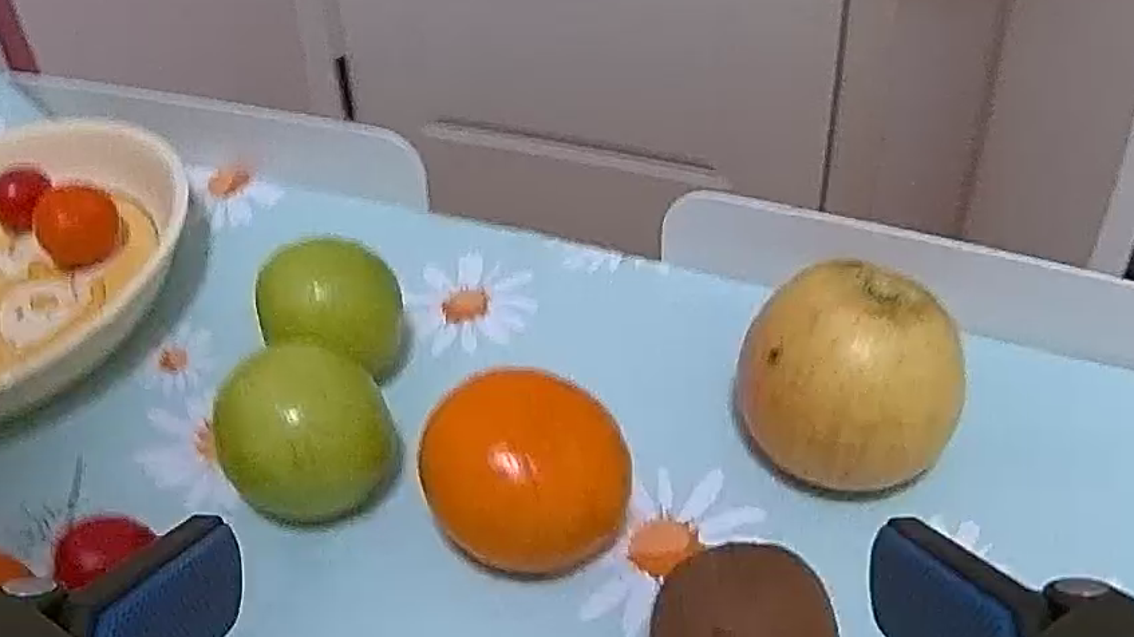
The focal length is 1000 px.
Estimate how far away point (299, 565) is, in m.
0.295
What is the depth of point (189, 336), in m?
0.380
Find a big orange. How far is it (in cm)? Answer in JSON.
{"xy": [522, 461], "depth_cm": 27.1}
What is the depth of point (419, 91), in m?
1.527
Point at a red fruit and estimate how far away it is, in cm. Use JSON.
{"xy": [106, 533], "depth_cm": 27.8}
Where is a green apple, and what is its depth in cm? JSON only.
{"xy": [307, 442], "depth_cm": 28.3}
